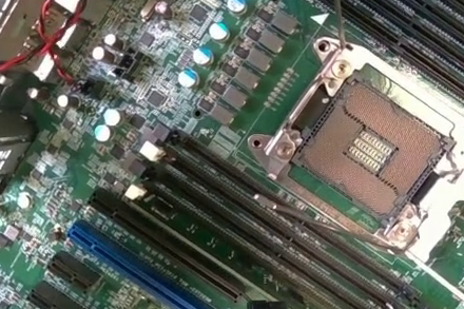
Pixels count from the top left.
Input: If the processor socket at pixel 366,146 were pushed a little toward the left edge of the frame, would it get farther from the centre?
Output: no
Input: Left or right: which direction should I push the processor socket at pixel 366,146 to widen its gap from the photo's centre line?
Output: right
